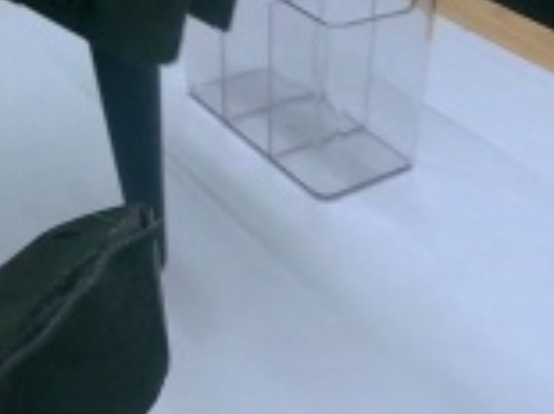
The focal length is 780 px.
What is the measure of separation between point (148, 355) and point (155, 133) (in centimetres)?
12.4

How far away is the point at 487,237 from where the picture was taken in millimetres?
338

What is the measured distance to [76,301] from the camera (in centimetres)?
7.8

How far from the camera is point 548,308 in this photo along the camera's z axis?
30.1cm

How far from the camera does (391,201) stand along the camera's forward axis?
35.9 cm

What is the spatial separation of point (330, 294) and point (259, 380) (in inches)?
1.96

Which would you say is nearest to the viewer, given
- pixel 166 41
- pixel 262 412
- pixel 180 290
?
pixel 166 41

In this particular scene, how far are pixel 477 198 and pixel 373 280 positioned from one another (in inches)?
3.17

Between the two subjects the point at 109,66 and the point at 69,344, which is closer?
the point at 69,344

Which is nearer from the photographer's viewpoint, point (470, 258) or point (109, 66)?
point (109, 66)

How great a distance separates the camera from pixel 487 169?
0.382 m

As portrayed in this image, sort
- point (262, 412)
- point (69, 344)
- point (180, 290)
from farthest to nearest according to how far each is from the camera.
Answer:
point (180, 290) > point (262, 412) > point (69, 344)

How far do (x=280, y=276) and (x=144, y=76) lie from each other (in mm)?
138

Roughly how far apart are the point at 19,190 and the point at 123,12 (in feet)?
0.667

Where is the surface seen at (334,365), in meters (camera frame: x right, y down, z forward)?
(0.021, 0.056, 0.279)

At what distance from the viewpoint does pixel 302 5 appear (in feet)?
1.194

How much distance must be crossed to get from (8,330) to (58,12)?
124mm

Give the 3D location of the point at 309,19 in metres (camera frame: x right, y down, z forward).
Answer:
(0.014, -0.076, 0.317)

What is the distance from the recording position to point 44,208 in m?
0.352

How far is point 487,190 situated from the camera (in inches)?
14.43

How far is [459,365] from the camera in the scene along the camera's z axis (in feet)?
0.911

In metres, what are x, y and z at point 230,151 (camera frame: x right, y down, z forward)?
(-0.020, -0.027, 0.392)
